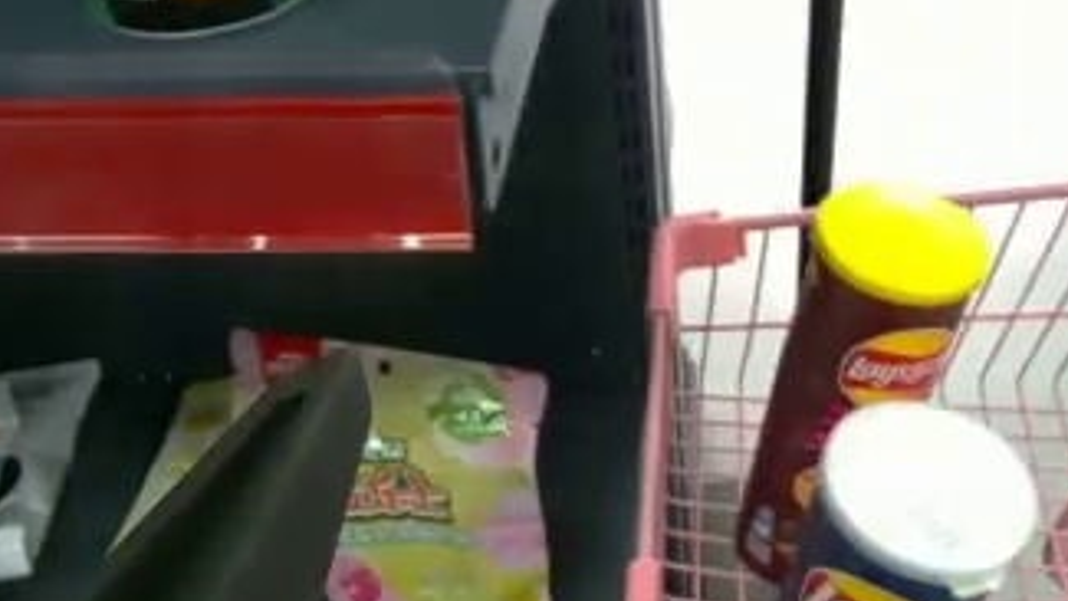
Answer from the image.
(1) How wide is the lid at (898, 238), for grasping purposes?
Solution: 6.8 cm
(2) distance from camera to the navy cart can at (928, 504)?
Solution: 33.0 cm
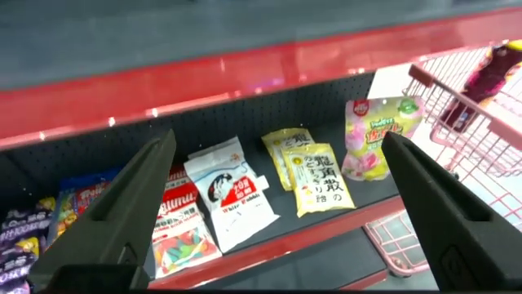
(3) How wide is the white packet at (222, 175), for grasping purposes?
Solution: 11.8 cm
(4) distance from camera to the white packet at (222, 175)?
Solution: 60.1 cm
